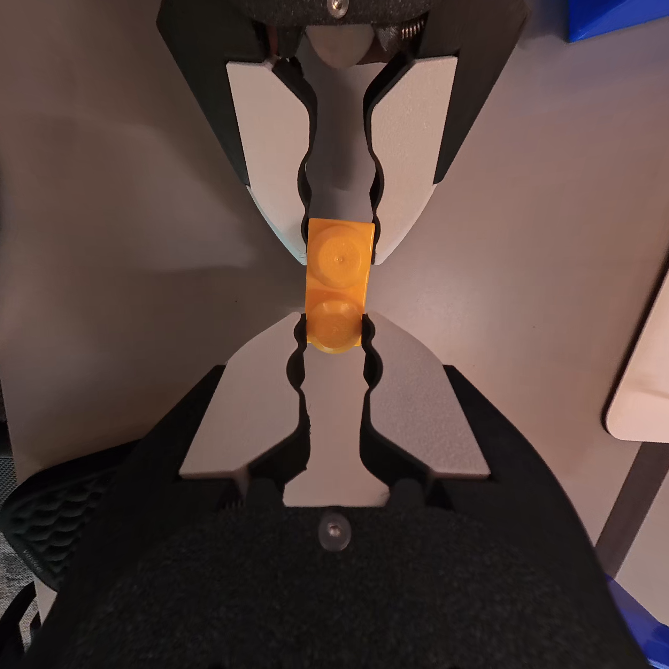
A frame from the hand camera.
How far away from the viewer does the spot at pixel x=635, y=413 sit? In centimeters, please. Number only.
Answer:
26.6
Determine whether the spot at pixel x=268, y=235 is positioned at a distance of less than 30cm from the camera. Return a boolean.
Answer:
true
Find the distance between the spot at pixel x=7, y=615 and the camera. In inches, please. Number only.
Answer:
24.2
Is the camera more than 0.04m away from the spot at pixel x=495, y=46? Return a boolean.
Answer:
true
